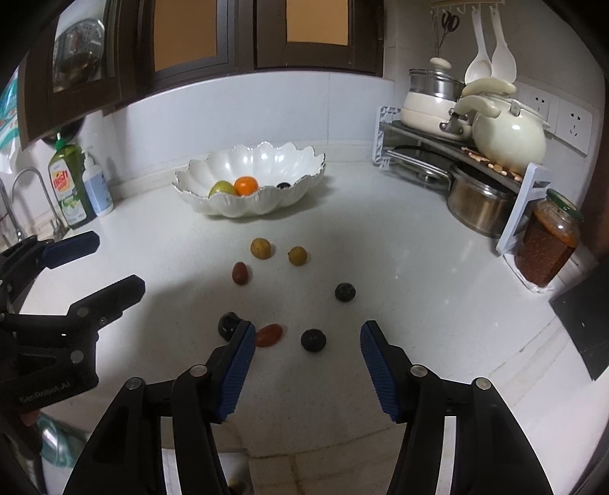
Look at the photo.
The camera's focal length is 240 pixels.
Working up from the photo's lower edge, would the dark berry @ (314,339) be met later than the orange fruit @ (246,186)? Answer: no
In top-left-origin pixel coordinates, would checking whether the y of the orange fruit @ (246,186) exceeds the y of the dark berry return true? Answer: no
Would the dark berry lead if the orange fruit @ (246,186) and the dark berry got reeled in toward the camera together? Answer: yes
